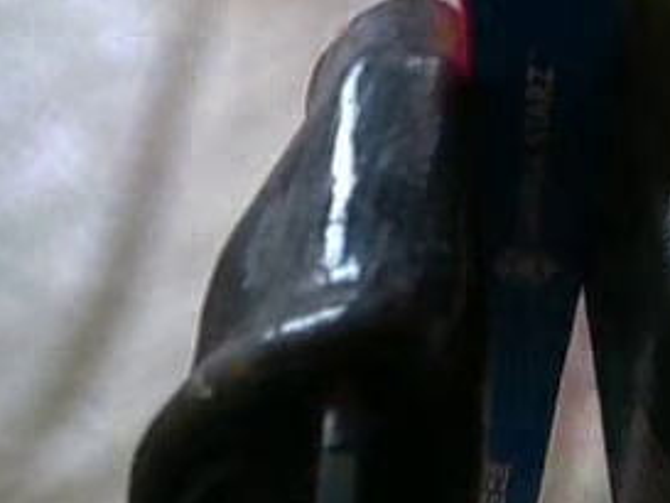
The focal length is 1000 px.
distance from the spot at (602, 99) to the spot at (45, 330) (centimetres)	52
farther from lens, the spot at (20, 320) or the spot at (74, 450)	spot at (20, 320)
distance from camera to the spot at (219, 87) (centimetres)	59
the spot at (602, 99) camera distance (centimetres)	7
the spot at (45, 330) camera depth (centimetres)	55
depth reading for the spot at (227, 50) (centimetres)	61
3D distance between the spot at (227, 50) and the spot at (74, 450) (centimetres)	25
